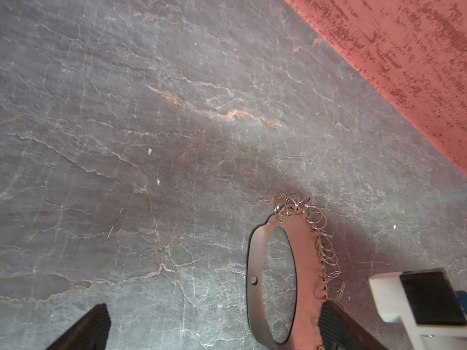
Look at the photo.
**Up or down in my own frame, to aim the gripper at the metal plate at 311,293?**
down

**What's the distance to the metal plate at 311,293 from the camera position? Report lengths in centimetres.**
26.0 cm

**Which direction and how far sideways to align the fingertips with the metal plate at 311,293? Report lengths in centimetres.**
11.7 cm to the right

